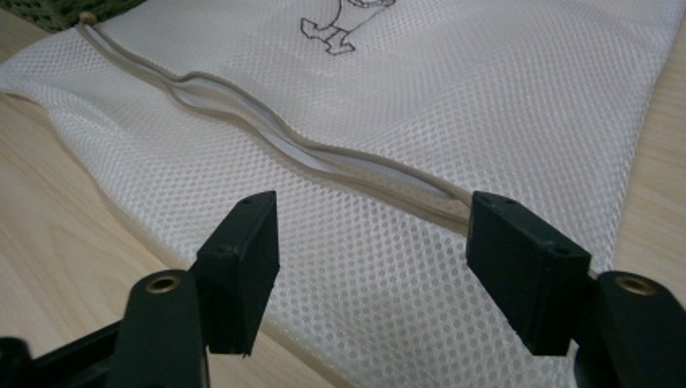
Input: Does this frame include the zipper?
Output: Yes.
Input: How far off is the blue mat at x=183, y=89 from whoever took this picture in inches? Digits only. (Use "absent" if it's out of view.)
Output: absent
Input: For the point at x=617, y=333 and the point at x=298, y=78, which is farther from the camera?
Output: point at x=298, y=78
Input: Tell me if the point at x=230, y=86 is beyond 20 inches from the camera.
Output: No.
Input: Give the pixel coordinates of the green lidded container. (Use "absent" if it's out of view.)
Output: absent
